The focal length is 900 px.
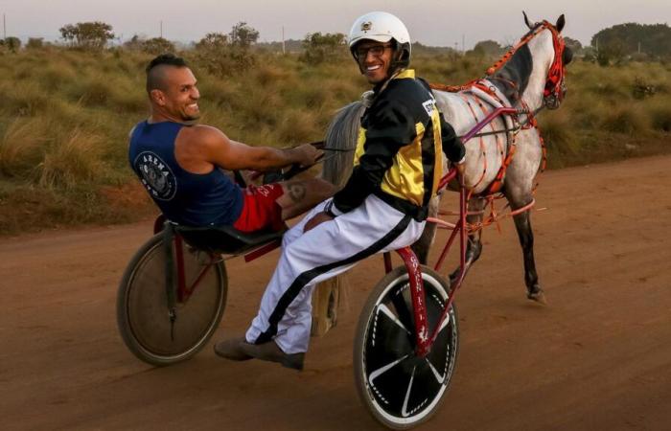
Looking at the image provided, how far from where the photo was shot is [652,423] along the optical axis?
4.53 m

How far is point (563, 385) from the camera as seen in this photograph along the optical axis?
5023 millimetres

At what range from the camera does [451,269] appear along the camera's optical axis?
25.1 feet

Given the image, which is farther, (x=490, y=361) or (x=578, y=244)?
(x=578, y=244)

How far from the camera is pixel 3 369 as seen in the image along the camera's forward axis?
5098mm

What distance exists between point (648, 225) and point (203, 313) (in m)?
5.61

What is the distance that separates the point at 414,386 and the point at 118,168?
7.23 meters

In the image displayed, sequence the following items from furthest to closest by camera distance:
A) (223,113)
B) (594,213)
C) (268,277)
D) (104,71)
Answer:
(104,71) > (223,113) > (594,213) > (268,277)

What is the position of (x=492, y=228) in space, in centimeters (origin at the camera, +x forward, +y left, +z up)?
(927, -161, -13)

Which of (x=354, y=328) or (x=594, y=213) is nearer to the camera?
(x=354, y=328)

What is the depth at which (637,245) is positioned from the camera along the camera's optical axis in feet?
27.5

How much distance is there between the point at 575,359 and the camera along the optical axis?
215 inches

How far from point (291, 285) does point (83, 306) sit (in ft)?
8.88

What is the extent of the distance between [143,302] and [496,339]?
230 cm

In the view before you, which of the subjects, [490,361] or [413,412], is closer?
[413,412]

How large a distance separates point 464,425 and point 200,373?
5.11ft

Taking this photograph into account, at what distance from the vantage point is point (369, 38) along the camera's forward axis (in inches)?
161

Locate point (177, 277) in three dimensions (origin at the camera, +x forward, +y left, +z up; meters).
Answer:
(5.07, 0.89, -0.35)

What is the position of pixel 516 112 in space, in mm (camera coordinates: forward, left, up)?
(6098, -1220, 696)

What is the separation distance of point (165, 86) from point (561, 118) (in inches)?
442

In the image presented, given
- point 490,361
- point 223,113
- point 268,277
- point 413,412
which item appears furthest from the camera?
point 223,113

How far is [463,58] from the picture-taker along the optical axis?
2980cm

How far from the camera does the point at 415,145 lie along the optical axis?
4066 mm
